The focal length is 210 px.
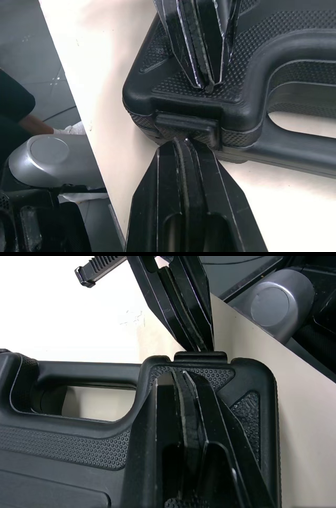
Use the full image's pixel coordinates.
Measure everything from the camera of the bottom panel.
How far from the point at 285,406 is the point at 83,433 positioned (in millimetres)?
123

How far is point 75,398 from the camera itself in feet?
0.56

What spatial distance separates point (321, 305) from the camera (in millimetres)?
273

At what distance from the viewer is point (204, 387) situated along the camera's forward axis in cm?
7.6

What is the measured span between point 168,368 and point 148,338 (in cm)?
9.0

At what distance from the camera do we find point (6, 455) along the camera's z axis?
4.05 inches

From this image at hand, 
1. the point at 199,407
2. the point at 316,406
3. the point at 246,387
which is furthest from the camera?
the point at 316,406

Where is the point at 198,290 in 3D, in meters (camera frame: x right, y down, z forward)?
(0.015, -0.046, 0.104)

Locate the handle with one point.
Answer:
[84,369]

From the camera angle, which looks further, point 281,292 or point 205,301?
point 281,292

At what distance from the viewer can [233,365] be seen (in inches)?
3.86

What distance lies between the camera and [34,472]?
10.0cm

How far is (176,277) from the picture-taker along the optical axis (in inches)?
4.11

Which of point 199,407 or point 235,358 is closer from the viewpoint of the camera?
point 199,407

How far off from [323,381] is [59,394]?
19.0 centimetres

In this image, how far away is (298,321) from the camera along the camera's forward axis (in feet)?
0.95

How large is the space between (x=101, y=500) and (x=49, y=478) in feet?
0.11

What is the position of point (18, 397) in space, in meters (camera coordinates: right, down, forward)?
(-0.094, 0.010, 0.127)
